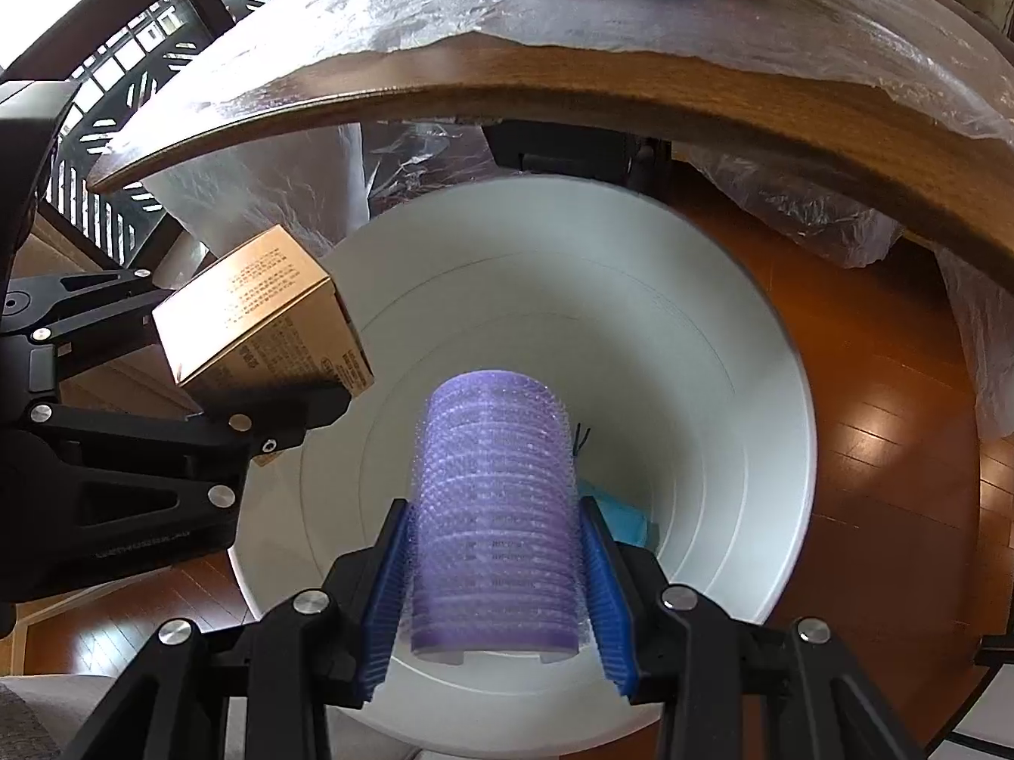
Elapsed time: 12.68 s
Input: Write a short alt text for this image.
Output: A gripper holds a purple hair roller above a round white bin.
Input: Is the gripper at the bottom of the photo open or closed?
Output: Closed around an object
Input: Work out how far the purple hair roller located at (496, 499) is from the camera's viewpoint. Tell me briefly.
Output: Maybe 10.3 cm.
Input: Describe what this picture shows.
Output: A black gripper with blue pads holds a purple hair roller over a pale round bin with a blue item inside, while another black gripper on the left holds a small box, near a plastic-covered wooden table edge.
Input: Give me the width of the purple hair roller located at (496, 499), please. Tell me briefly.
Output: Around 4.0 cm across.
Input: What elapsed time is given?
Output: 12.68 s
